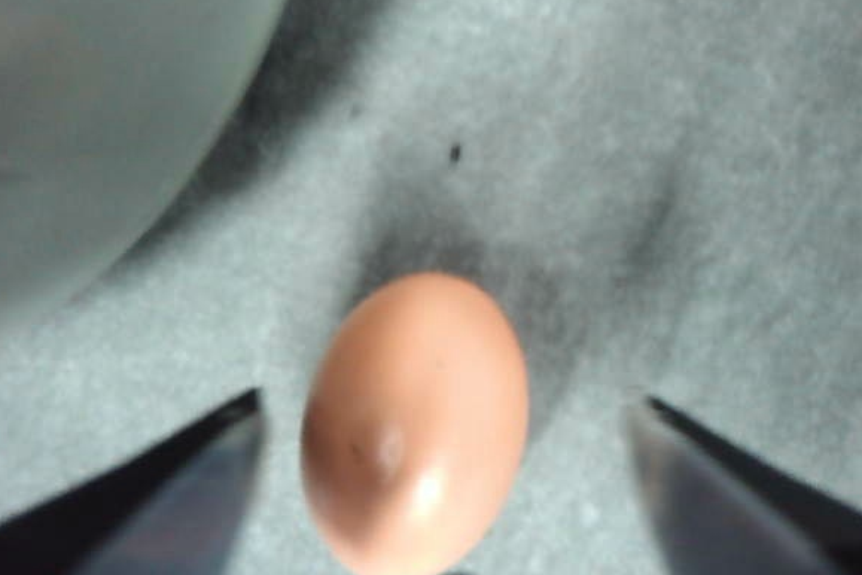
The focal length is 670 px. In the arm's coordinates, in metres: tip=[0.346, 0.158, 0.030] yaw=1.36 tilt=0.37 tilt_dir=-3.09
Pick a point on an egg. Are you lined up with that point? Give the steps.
Egg: at (417, 404)
Where the gripper would land: (447, 404)
Error right in the picture ≈ -0.004 m
Error up in the picture ≈ 0.003 m
Picture right, in the arm's axes = (cos(yaw), sin(yaw)) = (cos(1.36), sin(1.36)) = (0.209, 0.978)
Picture up, in the arm's axes = (-sin(yaw), cos(yaw)) = (-0.978, 0.209)
Move = error right × picture right + error up × picture up = -0.004 × (0.209, 0.978) + 0.003 × (-0.978, 0.209) = (-0.004, -0.003) m
Goal = tip + move = (0.346, 0.158) + (-0.004, -0.003) = (0.342, 0.155) m
Length of the move = √((-0.004)² + (-0.003)²) = 0.005 m
Lined up (within 0.02 m)? 0.005 < 0.02, so yes
